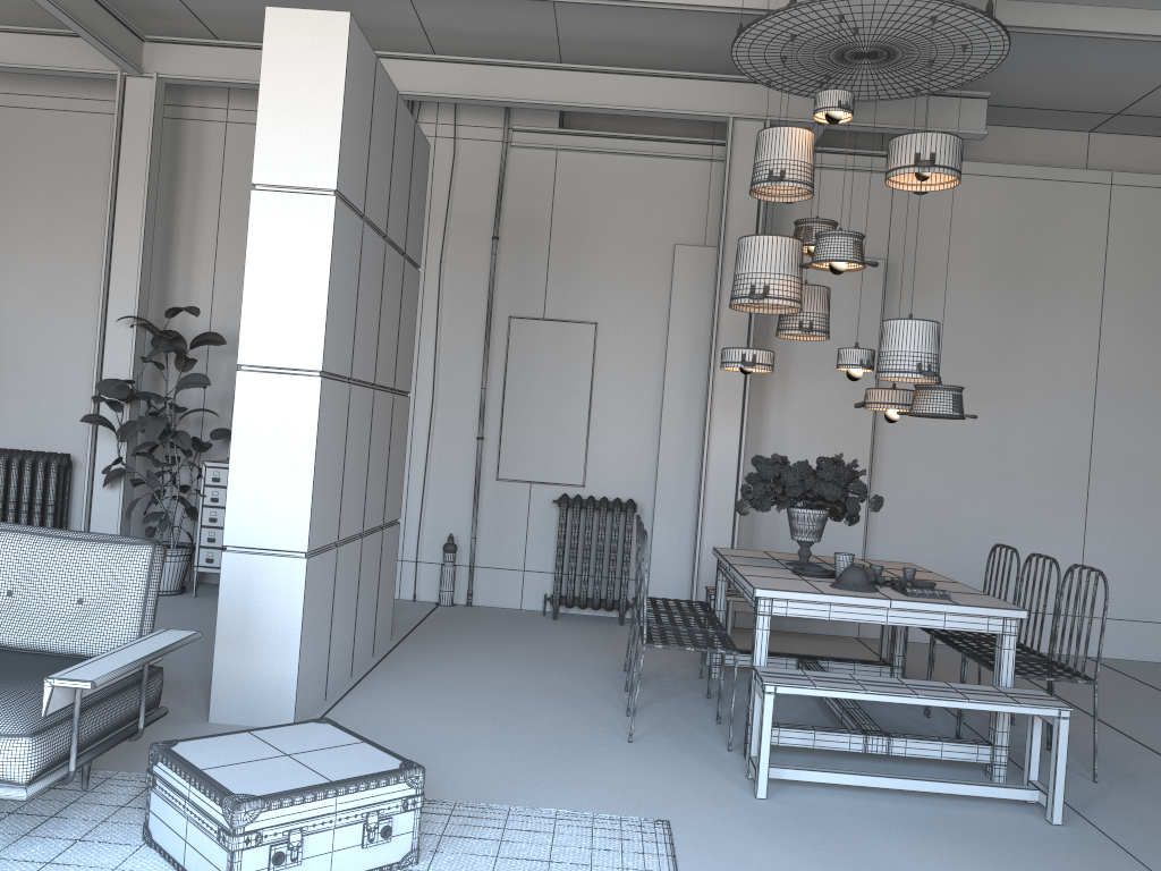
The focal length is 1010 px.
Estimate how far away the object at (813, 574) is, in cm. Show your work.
Endpoints: (793, 572), (834, 575)
Physical size ~ 21.5 cm
Size in pixels = sqrt((834 - 793)**2 + (575 - 572)**2) = 41 px
Depth = focal length * physical size / size in pixels = 1010 * 21.5 / 41 = 529.6 cm
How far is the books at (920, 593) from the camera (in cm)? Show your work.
Endpoints: (890, 588), (950, 596)
Physical size ~ 28.9 cm
Size in pixels = sqrt((950 - 890)**2 + (596 - 588)**2) = 61 px
Depth = focal length * physical size / size in pixels = 1010 * 28.9 / 61 = 478.5 cm
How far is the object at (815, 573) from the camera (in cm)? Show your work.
Endpoints: (793, 572), (834, 575)
Physical size ~ 21.4 cm
Size in pixels = sqrt((834 - 793)**2 + (575 - 572)**2) = 41 px
Depth = focal length * physical size / size in pixels = 1010 * 21.4 / 41 = 527.2 cm
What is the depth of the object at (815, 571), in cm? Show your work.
Endpoints: (791, 570), (834, 573)
Physical size ~ 22.2 cm
Size in pixels = sqrt((834 - 791)**2 + (573 - 570)**2) = 43 px
Depth = focal length * physical size / size in pixels = 1010 * 22.2 / 43 = 521.4 cm
